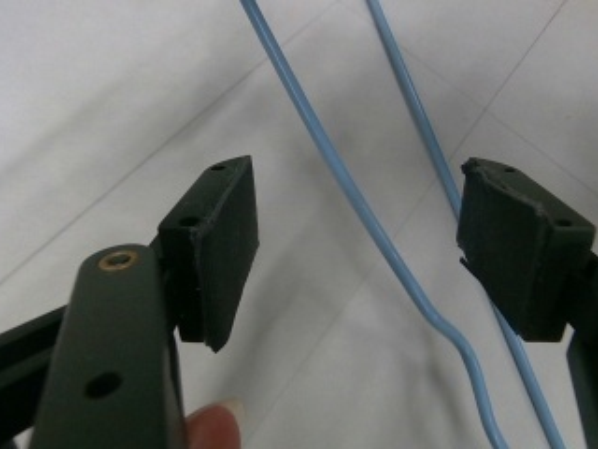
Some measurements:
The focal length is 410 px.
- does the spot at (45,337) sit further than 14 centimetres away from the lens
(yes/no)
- no
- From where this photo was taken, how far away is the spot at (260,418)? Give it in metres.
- 0.131 metres
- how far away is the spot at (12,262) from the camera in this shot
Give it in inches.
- 5.5 inches
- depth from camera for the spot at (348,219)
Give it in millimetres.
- 161 millimetres
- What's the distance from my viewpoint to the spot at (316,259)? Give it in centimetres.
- 15.3 centimetres
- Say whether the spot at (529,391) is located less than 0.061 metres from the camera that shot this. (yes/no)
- no
